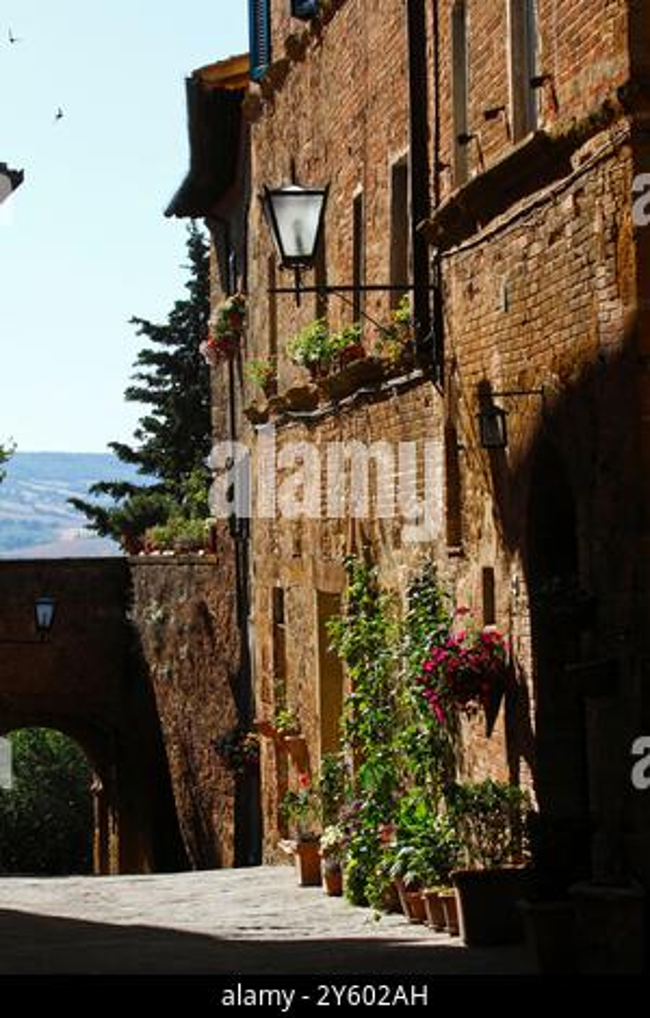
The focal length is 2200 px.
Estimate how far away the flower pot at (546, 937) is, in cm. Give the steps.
Opposite edges: (549, 900), (549, 974)
Physical span ≈ 34.0 cm
Span in the image = 974 - 900 = 74 px
Distance from the camera = focal length × physical span / span in the image = 2200 × 34.0 / 74 = 1010.8 cm
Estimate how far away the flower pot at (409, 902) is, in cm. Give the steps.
Opposite edges: (402, 881), (412, 923)
Physical span ≈ 26.6 cm
Span in the image = √((412 - 402)² + (923 - 881)²) = 43 px
Distance from the camera = focal length × physical span / span in the image = 2200 × 26.6 / 43 = 1360.9 cm
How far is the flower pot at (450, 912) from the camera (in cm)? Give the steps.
Opposite edges: (446, 888), (453, 936)
Physical span ≈ 27.7 cm
Span in the image = √((453 - 446)² + (936 - 888)²) = 49 px
Distance from the camera = focal length × physical span / span in the image = 2200 × 27.7 / 49 = 1243.7 cm
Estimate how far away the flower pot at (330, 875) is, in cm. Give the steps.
Opposite edges: (330, 858), (333, 897)
Physical span ≈ 29.9 cm
Span in the image = √((333 - 330)² + (897 - 858)²) = 39 px
Distance from the camera = focal length × physical span / span in the image = 2200 × 29.9 / 39 = 1686.7 cm
